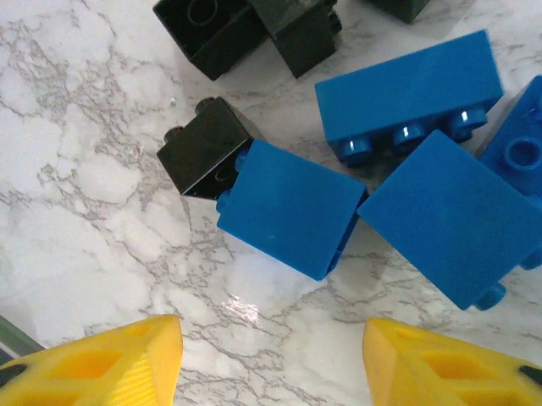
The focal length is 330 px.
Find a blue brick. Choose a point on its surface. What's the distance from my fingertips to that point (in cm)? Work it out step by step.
Where the fingertips would meet: at (272, 334), depth ≈ 9.3 cm
Blue brick: at (288, 207), depth ≈ 10.2 cm
Ahead = object depth - fingertip depth = 10.2 - 9.3 = 0.9 cm
Right of the fingertips ≈ 0.5 cm
Down from the fingertips ≈ -3.5 cm
Distance = √(ahead² + right² + down²) = √(0.9² + 0.5² + (-3.5)²) = 3.6 cm
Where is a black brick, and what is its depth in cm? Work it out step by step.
Position in the image: (203, 148)
Opposite edges: (173, 184), (240, 121)
Size in the image = √((240 - 173)² + (184 - 121)²) = 92 px
True size ≈ 3.2 cm
Distance = focal length × true size / size in the image = 330 × 3.2 / 92 = 11.5 cm
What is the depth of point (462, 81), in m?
0.089
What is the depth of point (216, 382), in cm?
13.9
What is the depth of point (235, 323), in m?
0.138
